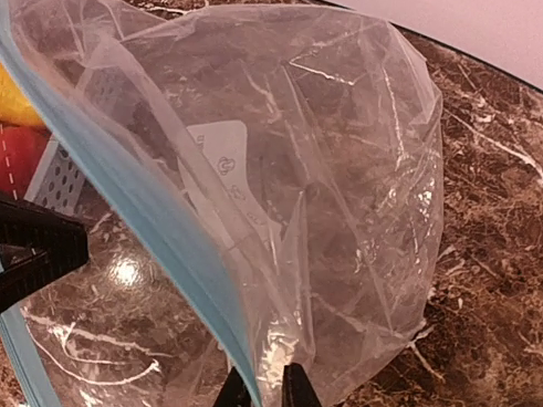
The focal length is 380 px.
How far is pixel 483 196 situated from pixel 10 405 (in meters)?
0.485

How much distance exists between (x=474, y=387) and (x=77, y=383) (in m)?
0.328

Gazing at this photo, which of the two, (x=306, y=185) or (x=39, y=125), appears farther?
(x=306, y=185)

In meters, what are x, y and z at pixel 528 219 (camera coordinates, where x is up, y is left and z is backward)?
(-0.019, -0.265, -0.331)

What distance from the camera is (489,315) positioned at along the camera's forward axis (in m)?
0.290

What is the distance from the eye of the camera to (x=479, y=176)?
1.153 feet

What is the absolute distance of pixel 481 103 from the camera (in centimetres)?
39.5

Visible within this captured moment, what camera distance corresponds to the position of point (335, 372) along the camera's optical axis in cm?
27.2

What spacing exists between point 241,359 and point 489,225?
325mm

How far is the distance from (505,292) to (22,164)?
430mm

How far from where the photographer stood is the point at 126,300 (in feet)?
0.956

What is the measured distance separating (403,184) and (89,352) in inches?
12.53

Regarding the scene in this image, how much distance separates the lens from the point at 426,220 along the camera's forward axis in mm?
330

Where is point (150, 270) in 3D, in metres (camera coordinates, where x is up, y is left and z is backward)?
(-0.057, 0.101, -0.304)

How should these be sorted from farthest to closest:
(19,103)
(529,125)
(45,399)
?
(529,125)
(19,103)
(45,399)

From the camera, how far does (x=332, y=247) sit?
12.58 inches

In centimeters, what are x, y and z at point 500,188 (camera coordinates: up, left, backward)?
(1.3, -23.8, -34.6)

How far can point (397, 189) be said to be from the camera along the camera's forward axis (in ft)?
1.132

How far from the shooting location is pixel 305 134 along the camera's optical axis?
1.205ft

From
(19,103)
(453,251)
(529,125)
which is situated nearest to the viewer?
(19,103)

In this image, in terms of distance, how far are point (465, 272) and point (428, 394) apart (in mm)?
112

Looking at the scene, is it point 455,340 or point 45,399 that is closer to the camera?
point 45,399

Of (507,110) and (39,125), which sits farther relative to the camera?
(507,110)
